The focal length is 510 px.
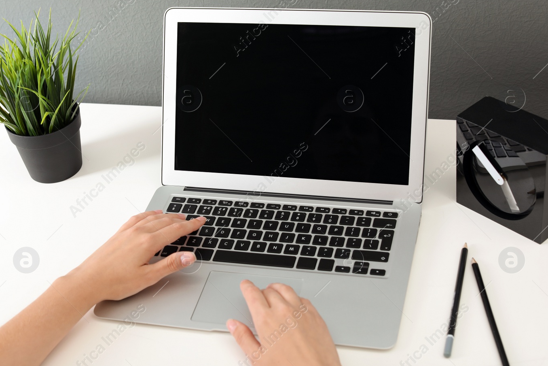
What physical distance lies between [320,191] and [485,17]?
492 mm

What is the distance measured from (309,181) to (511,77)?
1.67 feet

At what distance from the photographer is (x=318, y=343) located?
0.59 metres

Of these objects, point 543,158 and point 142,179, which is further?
point 142,179

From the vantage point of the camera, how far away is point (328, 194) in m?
0.84

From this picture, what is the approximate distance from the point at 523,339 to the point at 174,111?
623mm

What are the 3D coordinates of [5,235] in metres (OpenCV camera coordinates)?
(-0.43, 0.08, 0.82)

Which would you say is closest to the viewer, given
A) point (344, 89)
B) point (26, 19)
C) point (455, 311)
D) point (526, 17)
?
point (455, 311)

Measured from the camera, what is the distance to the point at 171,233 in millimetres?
744

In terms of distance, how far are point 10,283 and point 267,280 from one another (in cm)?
37

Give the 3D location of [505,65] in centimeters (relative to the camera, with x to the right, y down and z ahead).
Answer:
(46, -23, 103)

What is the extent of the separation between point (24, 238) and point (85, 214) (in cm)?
10

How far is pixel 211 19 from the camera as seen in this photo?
0.85 metres

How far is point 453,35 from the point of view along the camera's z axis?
3.35ft

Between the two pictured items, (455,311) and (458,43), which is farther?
(458,43)

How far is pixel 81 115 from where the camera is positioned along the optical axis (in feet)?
3.77

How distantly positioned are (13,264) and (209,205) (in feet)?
1.00

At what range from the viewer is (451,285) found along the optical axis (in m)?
0.69

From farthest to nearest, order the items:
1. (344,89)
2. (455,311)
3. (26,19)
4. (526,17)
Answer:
(26,19)
(526,17)
(344,89)
(455,311)

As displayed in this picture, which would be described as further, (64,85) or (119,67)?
(119,67)

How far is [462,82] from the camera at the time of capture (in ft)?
3.51

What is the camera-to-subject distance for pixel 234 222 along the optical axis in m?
0.80

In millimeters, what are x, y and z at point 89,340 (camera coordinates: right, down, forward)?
(-232, 197, 642)
